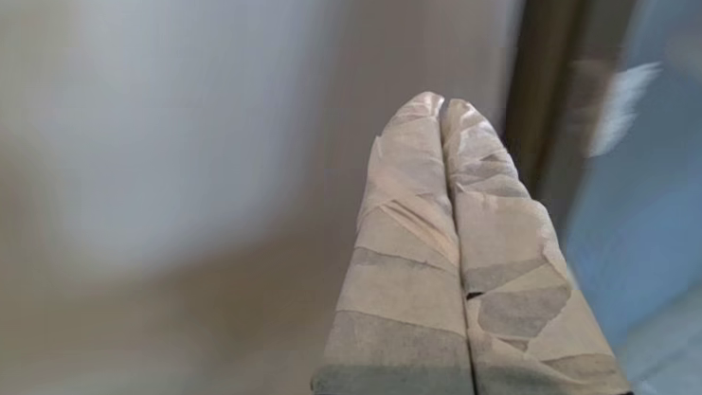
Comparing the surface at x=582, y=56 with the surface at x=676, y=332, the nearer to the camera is the surface at x=582, y=56.
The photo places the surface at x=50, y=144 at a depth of 14 in.
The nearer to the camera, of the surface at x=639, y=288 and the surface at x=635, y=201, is the surface at x=635, y=201.
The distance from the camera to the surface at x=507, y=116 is 24 in.
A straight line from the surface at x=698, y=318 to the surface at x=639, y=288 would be 10 in long.
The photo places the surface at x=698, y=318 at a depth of 42 in.
